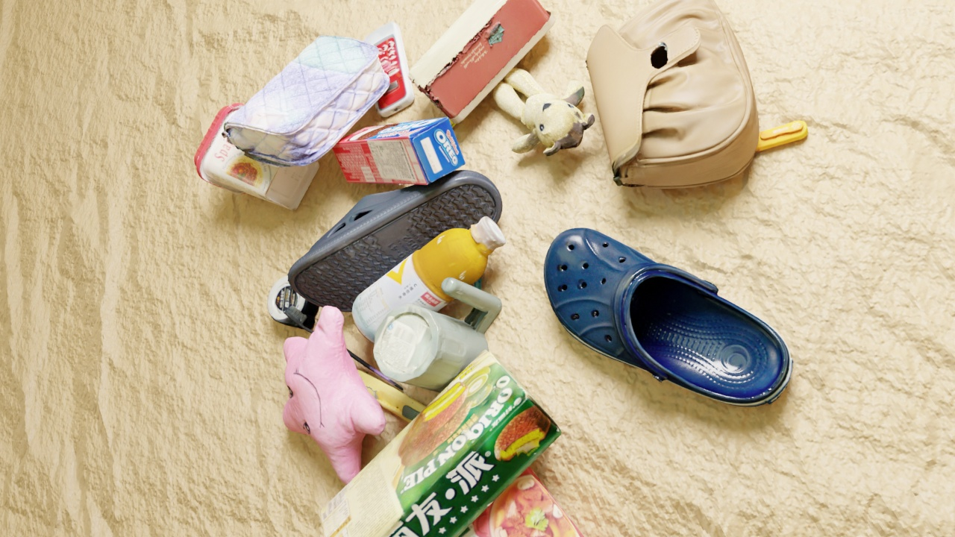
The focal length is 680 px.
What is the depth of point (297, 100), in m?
0.82
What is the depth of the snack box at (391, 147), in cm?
78.7
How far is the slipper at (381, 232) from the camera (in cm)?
79.7
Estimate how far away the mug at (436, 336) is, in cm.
71.6
